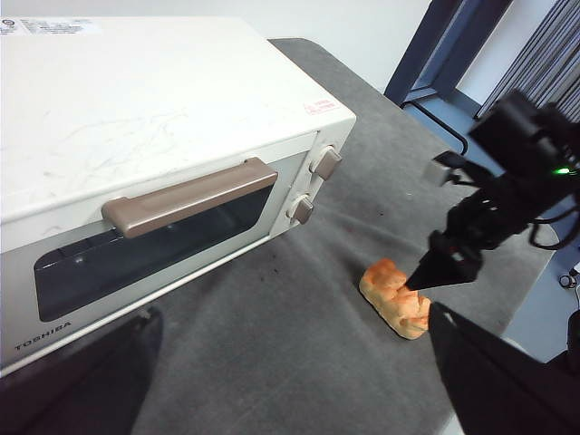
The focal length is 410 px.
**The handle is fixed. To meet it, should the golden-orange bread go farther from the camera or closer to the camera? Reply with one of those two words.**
closer

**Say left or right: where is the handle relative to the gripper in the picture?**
left

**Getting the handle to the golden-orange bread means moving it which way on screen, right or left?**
right

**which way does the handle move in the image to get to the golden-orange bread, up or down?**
down

